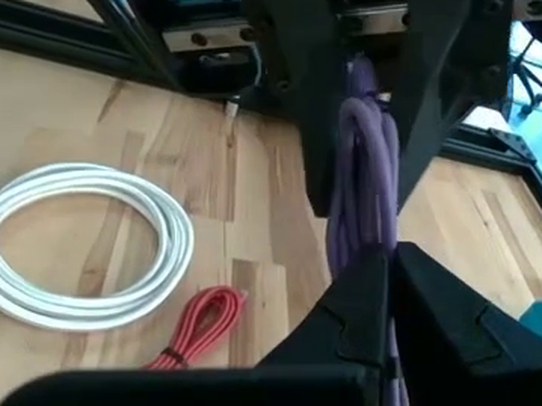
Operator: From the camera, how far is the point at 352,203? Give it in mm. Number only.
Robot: 112
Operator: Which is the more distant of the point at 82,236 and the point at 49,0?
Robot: point at 49,0
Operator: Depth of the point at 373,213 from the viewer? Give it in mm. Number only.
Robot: 107
